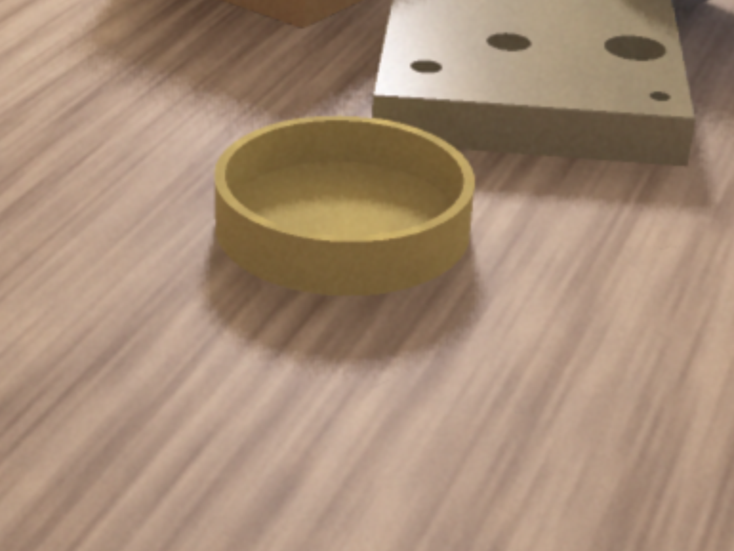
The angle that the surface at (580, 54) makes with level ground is 0 degrees.
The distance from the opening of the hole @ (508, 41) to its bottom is 0.5 cm.
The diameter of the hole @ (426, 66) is 1.0 cm.
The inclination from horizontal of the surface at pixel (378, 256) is 90 degrees.
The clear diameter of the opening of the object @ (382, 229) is 6.3 cm.
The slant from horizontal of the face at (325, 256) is 90 degrees.
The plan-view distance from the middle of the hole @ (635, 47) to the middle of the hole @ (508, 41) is 3.9 cm.
